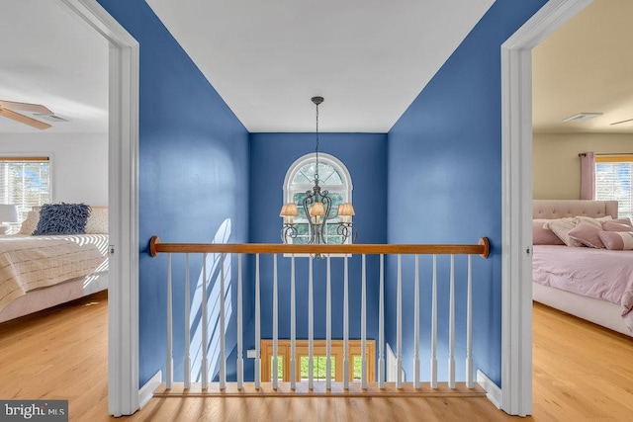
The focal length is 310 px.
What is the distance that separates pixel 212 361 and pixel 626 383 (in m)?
3.24

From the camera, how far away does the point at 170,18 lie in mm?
1857

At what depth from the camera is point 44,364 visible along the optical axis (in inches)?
86.4

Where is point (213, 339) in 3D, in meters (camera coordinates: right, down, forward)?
(-1.03, 1.29, 3.11)

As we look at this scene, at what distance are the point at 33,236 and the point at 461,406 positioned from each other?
4746mm

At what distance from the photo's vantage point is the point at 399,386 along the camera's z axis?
5.96ft

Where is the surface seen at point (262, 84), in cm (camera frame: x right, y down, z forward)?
(-49, -116, 285)

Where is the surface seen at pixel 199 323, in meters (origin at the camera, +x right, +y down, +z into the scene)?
(-1.00, 0.97, 2.66)

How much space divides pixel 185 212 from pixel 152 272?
0.63 metres

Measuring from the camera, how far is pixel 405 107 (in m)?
3.48

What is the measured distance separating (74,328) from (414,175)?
3684mm

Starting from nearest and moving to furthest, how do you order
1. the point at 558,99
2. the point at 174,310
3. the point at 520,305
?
1. the point at 520,305
2. the point at 174,310
3. the point at 558,99

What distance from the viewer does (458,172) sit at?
222 cm

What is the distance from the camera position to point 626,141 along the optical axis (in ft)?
15.9

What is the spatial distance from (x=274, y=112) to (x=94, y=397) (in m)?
3.05

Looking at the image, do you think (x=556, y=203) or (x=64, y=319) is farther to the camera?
(x=556, y=203)

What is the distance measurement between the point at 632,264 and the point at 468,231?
1.76 metres

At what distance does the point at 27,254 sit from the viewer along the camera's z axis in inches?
114

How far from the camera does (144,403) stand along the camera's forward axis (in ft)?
5.47

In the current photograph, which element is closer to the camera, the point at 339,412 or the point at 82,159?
the point at 339,412

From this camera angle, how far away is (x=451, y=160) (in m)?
2.34

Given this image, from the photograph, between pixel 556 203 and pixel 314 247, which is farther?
pixel 556 203

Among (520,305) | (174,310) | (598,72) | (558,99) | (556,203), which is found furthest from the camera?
(556,203)
